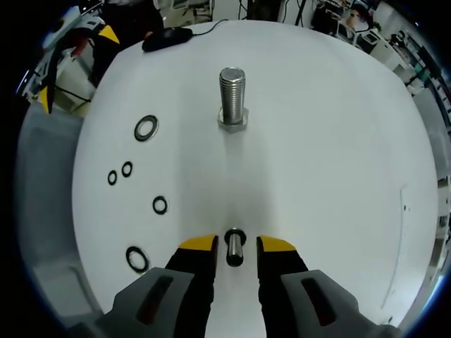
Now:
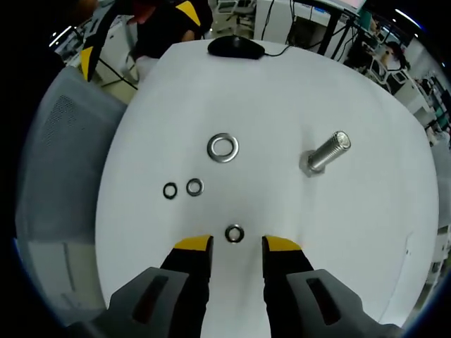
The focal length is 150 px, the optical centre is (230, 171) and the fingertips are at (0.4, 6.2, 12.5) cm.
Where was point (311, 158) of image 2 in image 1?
[225, 112]
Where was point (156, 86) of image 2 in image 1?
[102, 96]
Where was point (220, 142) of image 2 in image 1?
[144, 125]
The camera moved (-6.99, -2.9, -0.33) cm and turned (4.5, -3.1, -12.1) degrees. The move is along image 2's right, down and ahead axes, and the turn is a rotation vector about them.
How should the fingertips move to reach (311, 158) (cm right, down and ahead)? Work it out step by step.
Match in image 1: (225, 112)
Lens distortion: too large to triangulate
Depth by eye ≈ 13.8 cm
Right of the camera ≈ 8.4 cm
Down from the camera ≈ -1.4 cm
From the fingertips = (right, down, depth) - fingertips = (8.4, -1.4, 13.8) - (0.4, 6.2, 12.5) = (8.0, -7.6, 1.3) cm
Between the fingers? no
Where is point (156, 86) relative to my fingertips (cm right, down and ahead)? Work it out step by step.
Match in image 1: (102, 96)
Lens distortion: too large to triangulate
Depth by eye ≈ 20.3 cm
Right of the camera ≈ -12.8 cm
Down from the camera ≈ -14.7 cm
From the fingertips = (right, down, depth) - fingertips = (-12.8, -14.7, 20.3) - (0.4, 6.2, 12.5) = (-13.2, -20.9, 7.8) cm
Between the fingers? no
